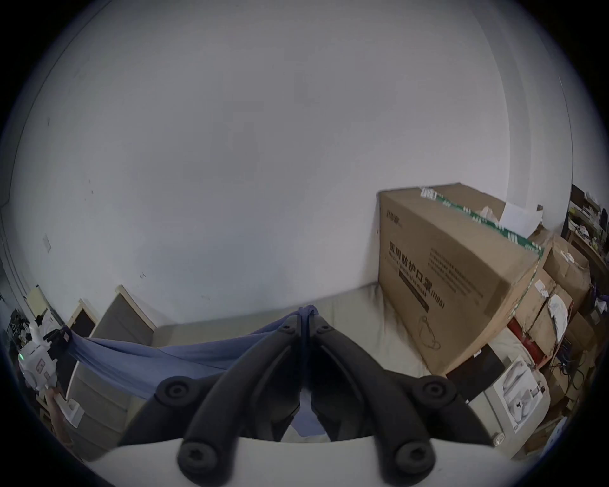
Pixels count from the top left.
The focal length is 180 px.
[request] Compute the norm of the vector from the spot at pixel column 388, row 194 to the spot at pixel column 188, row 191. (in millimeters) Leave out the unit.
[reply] 789
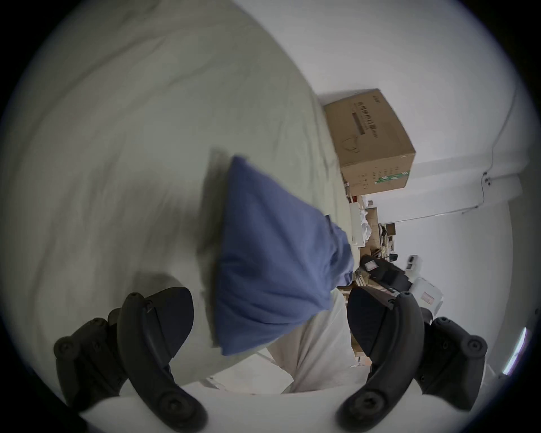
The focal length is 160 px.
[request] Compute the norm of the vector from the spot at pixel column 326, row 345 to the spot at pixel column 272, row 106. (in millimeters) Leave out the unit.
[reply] 573
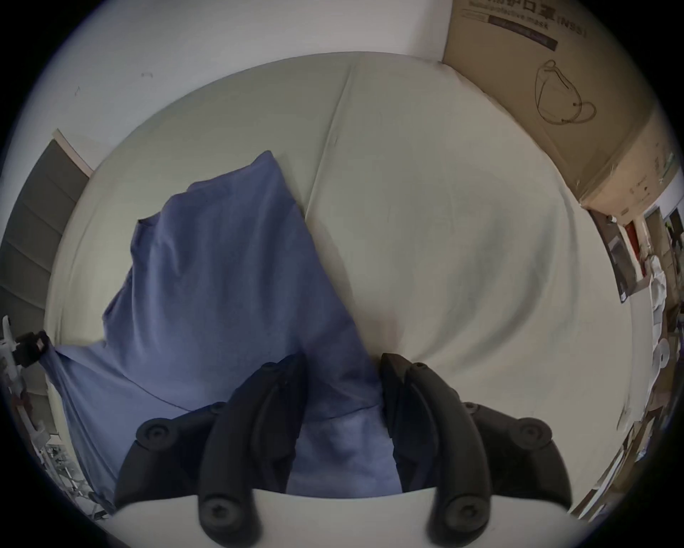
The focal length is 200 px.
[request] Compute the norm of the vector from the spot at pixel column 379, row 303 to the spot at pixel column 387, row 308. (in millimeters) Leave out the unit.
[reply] 5
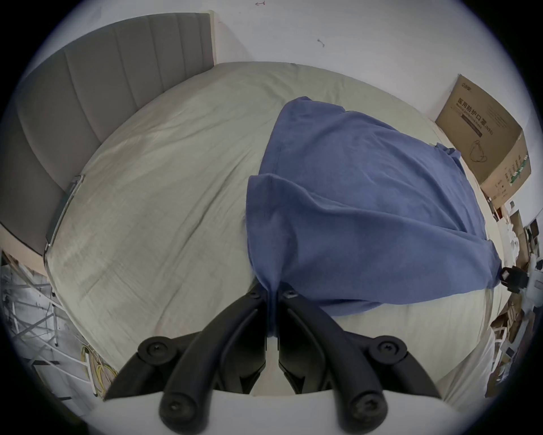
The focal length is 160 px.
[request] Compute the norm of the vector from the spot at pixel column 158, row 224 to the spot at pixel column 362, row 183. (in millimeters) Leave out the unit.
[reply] 236
